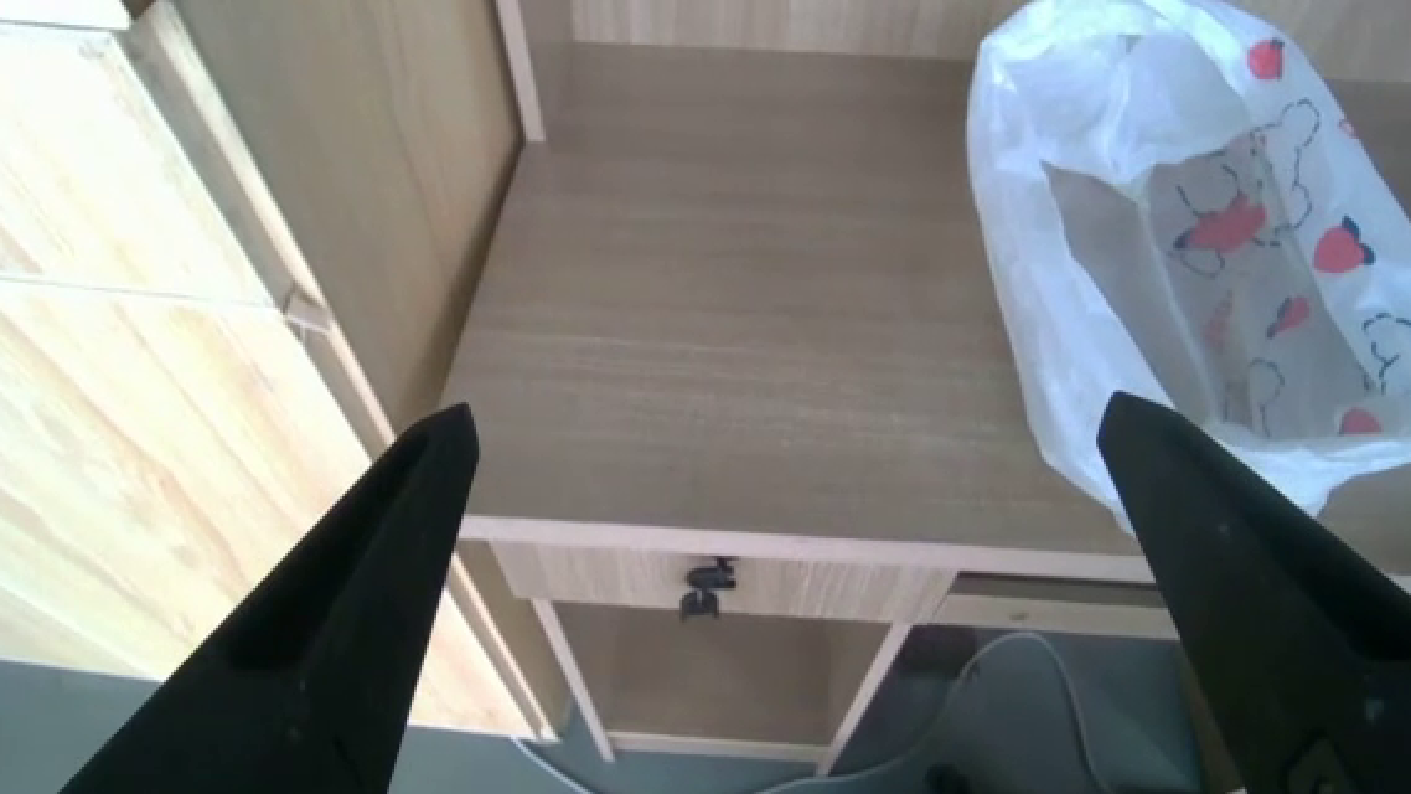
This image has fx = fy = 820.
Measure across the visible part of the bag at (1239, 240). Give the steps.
Physical size ≈ 20.5 cm
Opposite edges: (1001, 299), (1393, 203)
Size in the image = √((1393 - 1001)² + (299 - 203)²) = 404 px
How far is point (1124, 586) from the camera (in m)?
0.50
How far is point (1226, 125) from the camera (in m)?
0.48
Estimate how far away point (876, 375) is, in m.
0.48
